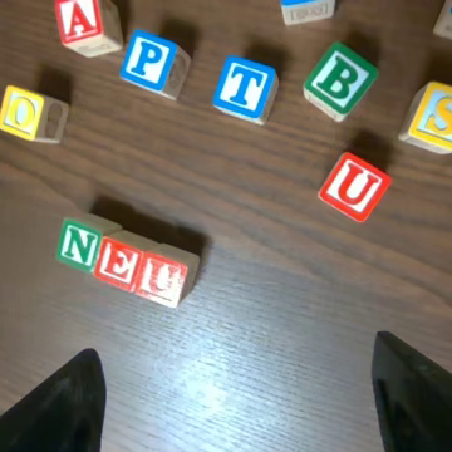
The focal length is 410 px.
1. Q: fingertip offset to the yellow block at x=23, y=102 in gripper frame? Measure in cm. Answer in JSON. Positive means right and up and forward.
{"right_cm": -13, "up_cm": 3, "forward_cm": 20}
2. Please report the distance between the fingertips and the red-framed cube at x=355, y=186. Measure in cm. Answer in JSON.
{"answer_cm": 16}
